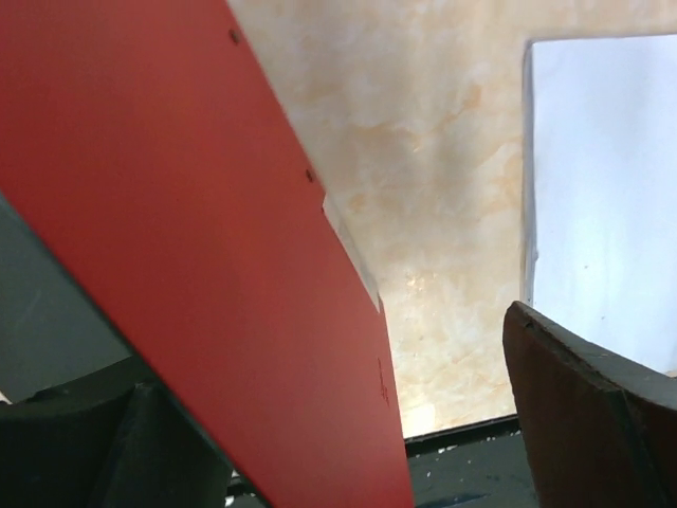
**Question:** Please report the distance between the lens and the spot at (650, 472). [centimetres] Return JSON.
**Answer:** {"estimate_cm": 6.3}

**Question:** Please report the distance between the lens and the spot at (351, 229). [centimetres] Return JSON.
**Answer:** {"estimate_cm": 33.3}

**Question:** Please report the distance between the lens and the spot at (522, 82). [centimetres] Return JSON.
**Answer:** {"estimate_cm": 32.3}

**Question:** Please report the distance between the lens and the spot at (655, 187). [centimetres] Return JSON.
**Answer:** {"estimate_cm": 35.9}

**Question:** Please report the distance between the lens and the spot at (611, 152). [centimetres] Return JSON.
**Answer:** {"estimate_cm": 34.3}

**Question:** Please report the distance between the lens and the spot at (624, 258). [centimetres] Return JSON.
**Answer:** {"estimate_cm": 37.4}

